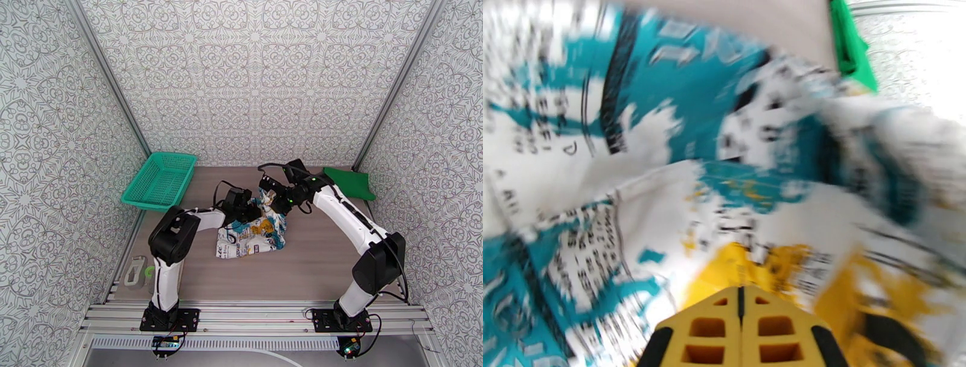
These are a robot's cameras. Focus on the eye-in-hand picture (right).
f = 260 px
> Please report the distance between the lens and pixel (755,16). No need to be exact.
18 cm from the camera.
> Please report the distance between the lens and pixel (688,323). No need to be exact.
6 cm from the camera.
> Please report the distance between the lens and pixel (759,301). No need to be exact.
8 cm from the camera.
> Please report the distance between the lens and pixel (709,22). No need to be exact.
14 cm from the camera.
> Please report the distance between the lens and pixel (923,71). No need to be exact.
43 cm from the camera.
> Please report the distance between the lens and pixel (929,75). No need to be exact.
42 cm from the camera.
